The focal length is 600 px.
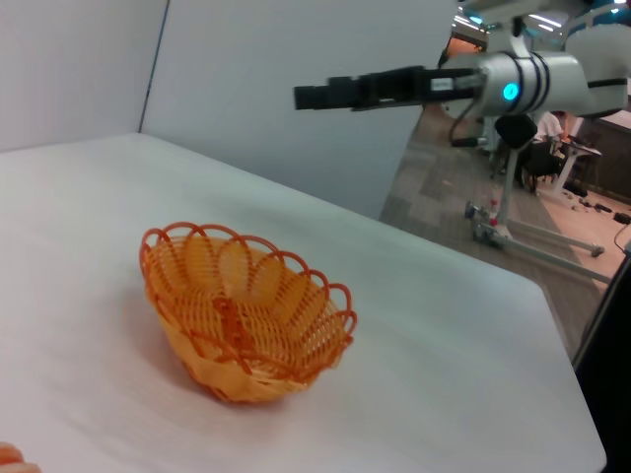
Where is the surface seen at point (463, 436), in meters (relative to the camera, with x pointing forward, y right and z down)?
(0.377, 0.096, 0.123)

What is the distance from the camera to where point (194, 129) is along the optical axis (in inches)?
33.23

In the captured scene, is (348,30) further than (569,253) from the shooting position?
No

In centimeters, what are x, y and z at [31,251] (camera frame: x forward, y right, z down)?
(42.5, -19.5, 0.9)

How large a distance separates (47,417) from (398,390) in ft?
0.718

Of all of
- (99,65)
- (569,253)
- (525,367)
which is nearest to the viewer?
(525,367)

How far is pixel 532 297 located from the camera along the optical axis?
2.264ft

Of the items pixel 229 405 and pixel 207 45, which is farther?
pixel 207 45

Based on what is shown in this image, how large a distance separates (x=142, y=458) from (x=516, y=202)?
493.4cm

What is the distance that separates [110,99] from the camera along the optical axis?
2.411ft

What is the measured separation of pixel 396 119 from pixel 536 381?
470mm

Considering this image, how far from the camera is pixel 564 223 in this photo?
468.4 centimetres

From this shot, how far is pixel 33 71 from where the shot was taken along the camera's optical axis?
0.586 m

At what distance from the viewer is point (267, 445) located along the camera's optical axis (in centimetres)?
31.0

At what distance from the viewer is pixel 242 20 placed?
31.25 inches

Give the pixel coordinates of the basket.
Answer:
(243, 312)

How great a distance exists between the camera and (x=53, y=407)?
28.9 centimetres

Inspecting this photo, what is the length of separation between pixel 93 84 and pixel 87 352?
0.441m
